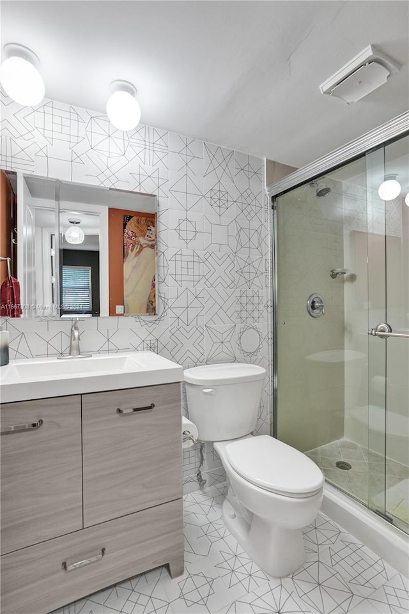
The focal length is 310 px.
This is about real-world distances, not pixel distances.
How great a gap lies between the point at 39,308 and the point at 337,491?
179cm

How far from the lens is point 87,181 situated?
1535 mm

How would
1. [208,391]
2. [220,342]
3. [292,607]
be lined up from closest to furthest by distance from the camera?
[292,607], [208,391], [220,342]

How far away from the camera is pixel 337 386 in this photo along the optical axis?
6.82ft

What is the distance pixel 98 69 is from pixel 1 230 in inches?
31.1

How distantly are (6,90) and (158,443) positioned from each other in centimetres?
148

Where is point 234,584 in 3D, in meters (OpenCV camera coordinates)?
(0.12, 1.10, 1.23)

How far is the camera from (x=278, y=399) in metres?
2.08

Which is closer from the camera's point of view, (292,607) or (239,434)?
(292,607)

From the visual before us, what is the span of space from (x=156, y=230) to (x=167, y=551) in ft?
4.84

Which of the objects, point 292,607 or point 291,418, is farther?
point 291,418

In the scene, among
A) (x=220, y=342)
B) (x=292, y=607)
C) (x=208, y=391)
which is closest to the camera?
(x=292, y=607)

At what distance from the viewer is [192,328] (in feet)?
5.93

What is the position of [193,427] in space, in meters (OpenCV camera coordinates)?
(-0.05, 0.53, 1.35)

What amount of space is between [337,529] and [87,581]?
3.82 feet

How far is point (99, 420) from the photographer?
1083 millimetres

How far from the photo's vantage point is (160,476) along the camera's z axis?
1.19 metres

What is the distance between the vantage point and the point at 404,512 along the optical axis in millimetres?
1427

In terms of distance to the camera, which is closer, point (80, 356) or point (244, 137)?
point (80, 356)

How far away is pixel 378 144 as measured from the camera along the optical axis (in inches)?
56.8

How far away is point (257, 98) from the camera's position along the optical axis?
1484 mm

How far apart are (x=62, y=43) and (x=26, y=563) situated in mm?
1829

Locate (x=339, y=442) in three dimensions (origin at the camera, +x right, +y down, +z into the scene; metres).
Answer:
(0.91, 0.92, 2.08)
